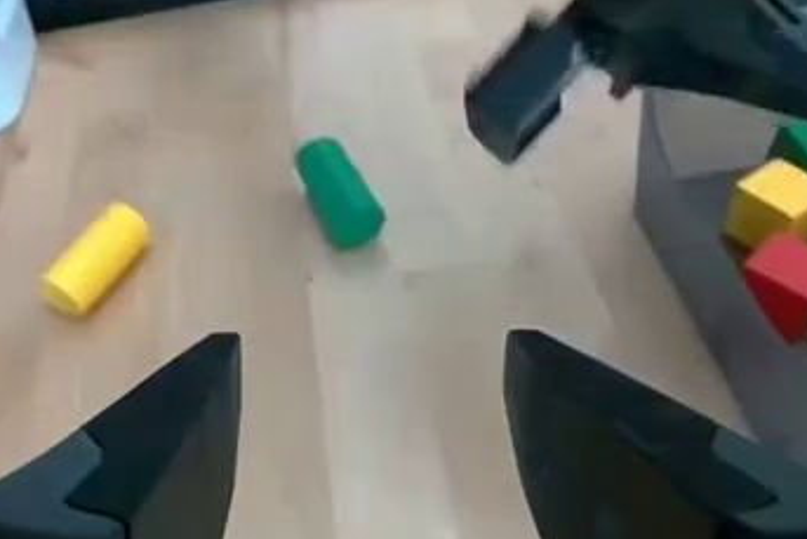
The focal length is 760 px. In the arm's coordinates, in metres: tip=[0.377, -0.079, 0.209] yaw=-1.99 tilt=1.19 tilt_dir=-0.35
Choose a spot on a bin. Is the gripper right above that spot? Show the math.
Bin: pixel (671, 194)
Where the gripper would land: below the image
Gap right in the image ≈ 0.134 m
Gap up in the image ≈ 0.193 m
Image right, in the arm's axes = (cos(yaw), sin(yaw)) = (cos(-1.99), sin(-1.99)) = (-0.407, -0.913)
Image up, in the arm's axes = (-sin(yaw), cos(yaw)) = (0.913, -0.407)
Move = gap right · image right + gap up · image up = 0.134 · (-0.407, -0.913) + 0.193 · (0.913, -0.407) = (0.122, -0.201) m
Target = tip + move = (0.377, -0.079) + (0.122, -0.201) = (0.499, -0.280) m
Distance to move = √(0.122² + (-0.201)²) = 0.235 m
Lined up (within 0.02 m)? 0.235 ≥ 0.02, so no
